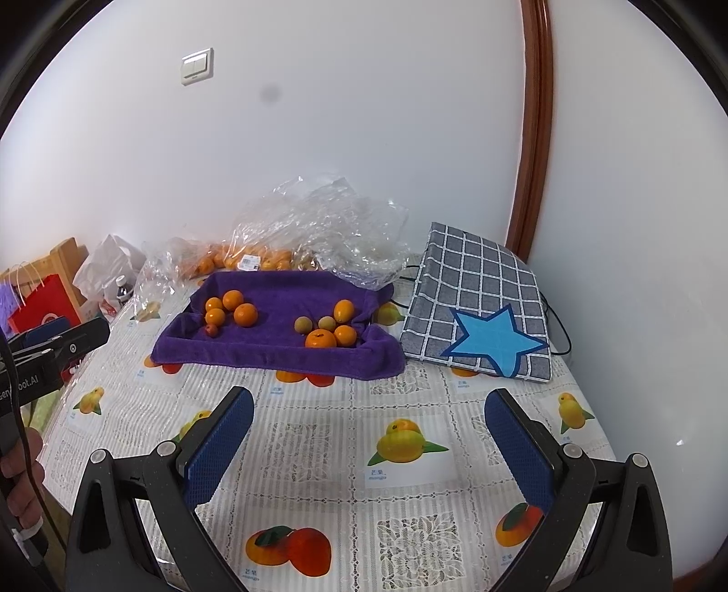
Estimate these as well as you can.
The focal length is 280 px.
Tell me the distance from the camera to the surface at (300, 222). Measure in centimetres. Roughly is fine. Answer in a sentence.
Measured from the camera, the surface at (300, 222) is 59 centimetres away.

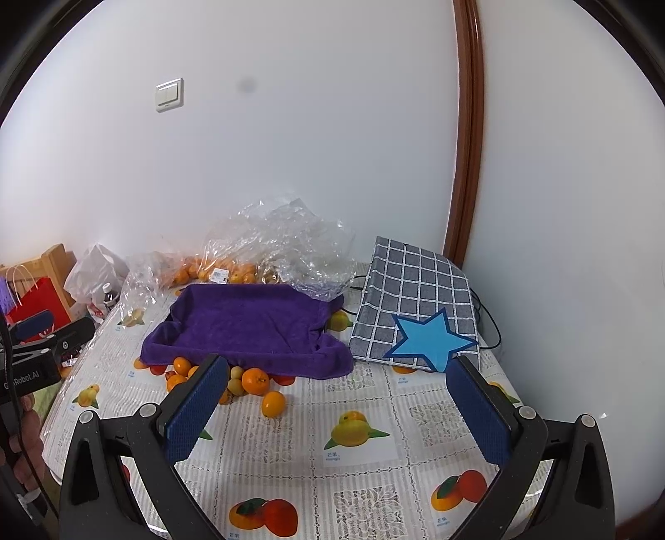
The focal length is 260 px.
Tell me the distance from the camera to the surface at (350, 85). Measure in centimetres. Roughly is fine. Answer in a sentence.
Measured from the camera, the surface at (350, 85) is 49 centimetres away.

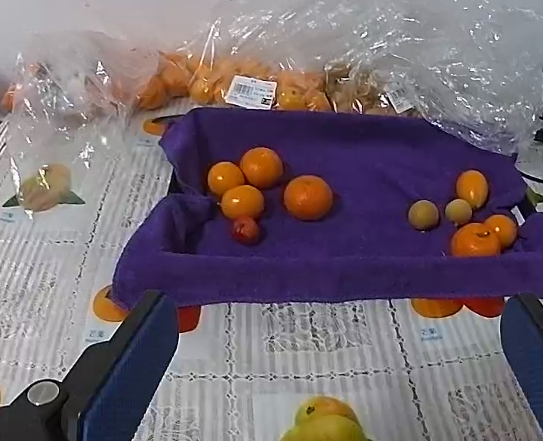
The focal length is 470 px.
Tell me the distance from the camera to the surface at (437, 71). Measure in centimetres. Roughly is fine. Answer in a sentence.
Measured from the camera, the surface at (437, 71) is 49 centimetres away.

